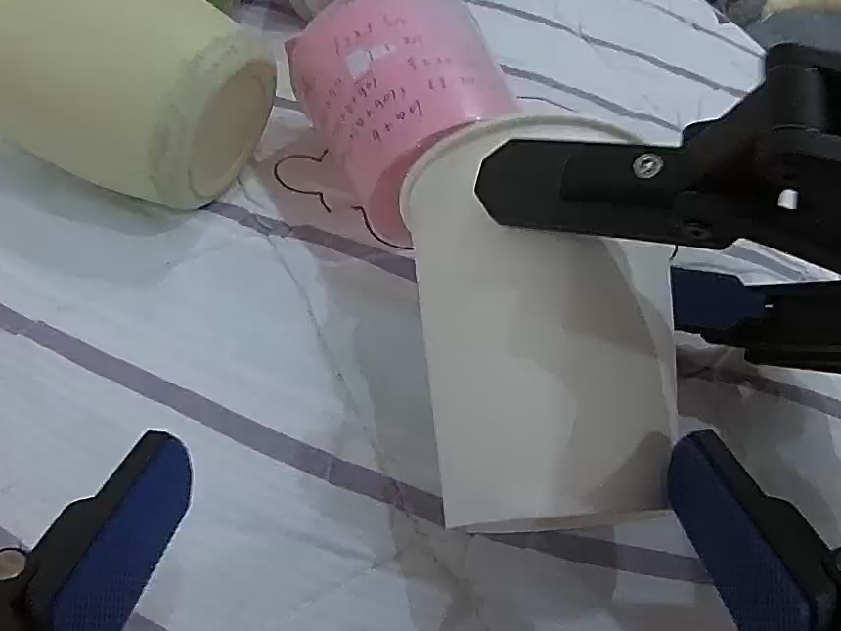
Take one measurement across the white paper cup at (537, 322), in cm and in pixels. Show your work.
True size ≈ 5.5 cm
Edge pixels: (424, 339), (670, 304)
Size in pixels = √((670 − 424)² + (339 − 304)²) = 248 px
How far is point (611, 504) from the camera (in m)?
0.11
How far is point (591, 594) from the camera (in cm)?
13.1
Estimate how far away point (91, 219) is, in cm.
17.9
